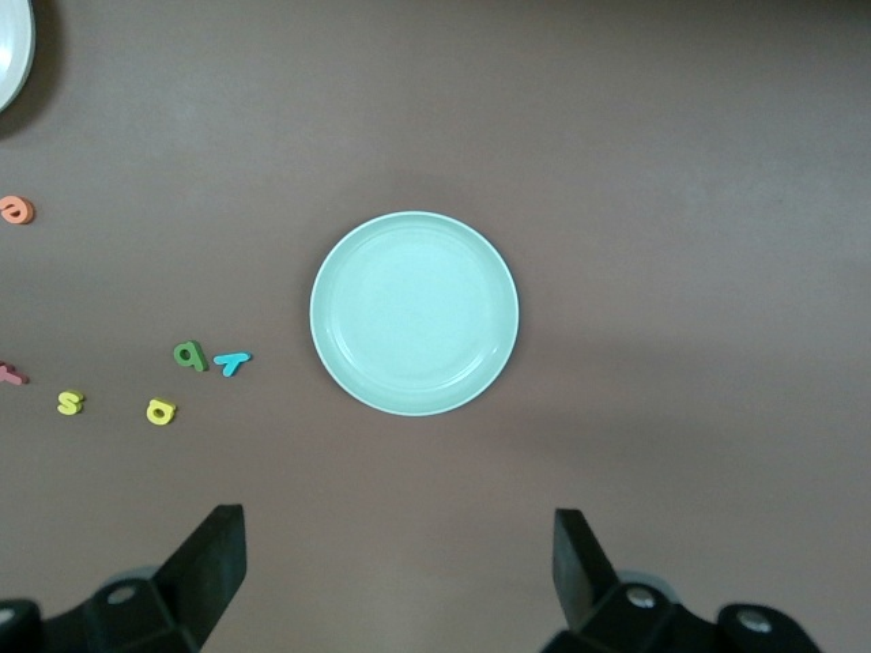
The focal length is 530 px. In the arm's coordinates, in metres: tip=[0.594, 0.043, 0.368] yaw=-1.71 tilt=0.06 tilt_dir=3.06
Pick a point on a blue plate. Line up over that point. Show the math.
Blue plate: at (415, 313)
Going straight down, the gripper lands at: (422, 323)
Gap right in the image ~ -0.006 m
Gap up in the image ~ 0.010 m
Image right, in the arm's axes = (cos(yaw), sin(yaw)) = (cos(-1.71), sin(-1.71)) = (-0.139, -0.990)
Image up, in the arm's axes = (-sin(yaw), cos(yaw)) = (0.990, -0.139)
Move = gap right * image right + gap up * image up = -0.006 * (-0.139, -0.990) + 0.010 * (0.990, -0.139) = (0.011, 0.005) m
Target = tip + move = (0.594, 0.043) + (0.011, 0.005) = (0.605, 0.048) m
Length of the move = sqrt(0.011**2 + 0.005**2) = 0.012 m
Lined up already (within 0.02 m)? 0.012 < 0.02, so yes
